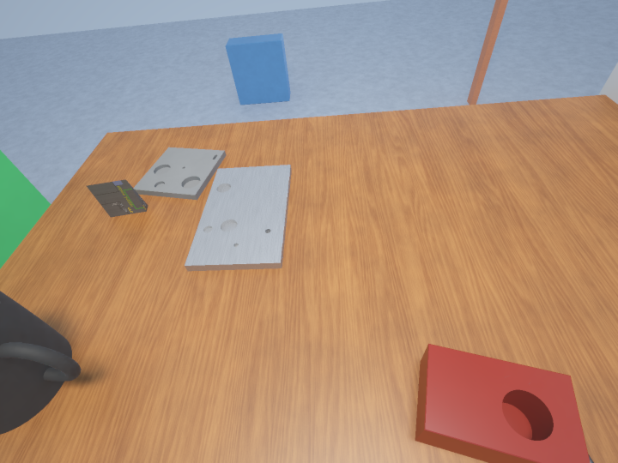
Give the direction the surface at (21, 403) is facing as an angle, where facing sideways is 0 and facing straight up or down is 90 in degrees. 2
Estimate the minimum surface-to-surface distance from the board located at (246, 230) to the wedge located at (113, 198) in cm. 8.2
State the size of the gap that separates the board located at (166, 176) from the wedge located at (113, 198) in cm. 1.9
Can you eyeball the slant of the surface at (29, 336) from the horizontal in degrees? 89
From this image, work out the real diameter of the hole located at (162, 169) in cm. 2.4
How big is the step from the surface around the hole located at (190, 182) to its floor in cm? 0.7
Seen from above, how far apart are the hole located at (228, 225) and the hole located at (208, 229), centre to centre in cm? 2.4
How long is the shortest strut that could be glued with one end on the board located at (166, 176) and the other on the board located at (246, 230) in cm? 0.9
